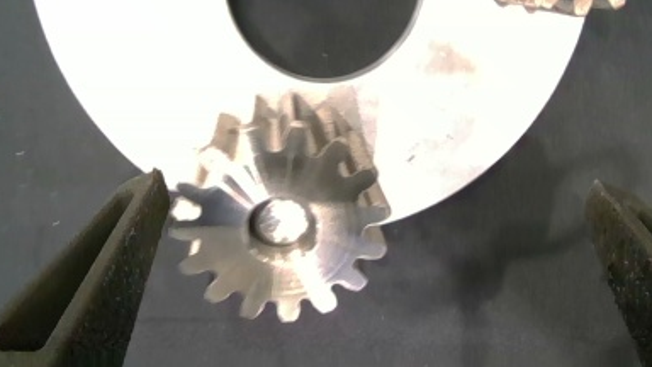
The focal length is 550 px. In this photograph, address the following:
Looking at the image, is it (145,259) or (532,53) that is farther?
(532,53)

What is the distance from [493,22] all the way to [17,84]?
12.7 cm

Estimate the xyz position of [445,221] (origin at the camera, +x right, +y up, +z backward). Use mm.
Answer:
(38, -12, -176)

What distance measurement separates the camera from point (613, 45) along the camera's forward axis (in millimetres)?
162

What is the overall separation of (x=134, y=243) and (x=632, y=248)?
99 mm

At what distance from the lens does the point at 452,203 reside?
174 mm

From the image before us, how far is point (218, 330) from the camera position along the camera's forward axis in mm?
181

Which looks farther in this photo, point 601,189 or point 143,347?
point 143,347

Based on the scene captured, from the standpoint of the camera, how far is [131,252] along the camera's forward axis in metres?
0.108

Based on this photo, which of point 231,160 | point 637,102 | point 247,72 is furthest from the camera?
point 637,102

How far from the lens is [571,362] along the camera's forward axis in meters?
0.203

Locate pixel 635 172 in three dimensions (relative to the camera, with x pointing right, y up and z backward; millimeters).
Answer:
(101, 3, -178)

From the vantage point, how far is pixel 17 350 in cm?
8.0

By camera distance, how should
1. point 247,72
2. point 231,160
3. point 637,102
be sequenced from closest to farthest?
point 231,160 < point 247,72 < point 637,102

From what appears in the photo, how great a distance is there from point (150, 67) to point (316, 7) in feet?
0.153

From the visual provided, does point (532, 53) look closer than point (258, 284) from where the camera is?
No

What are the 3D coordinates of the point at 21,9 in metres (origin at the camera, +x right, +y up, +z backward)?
(-0.077, 0.044, -0.141)

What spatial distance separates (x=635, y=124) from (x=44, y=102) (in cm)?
17.4

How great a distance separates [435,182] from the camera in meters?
0.165

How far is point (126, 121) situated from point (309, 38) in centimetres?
5.5

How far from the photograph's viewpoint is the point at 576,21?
14.8cm

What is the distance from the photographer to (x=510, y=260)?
7.25 inches

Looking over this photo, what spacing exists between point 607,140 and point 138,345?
0.540ft
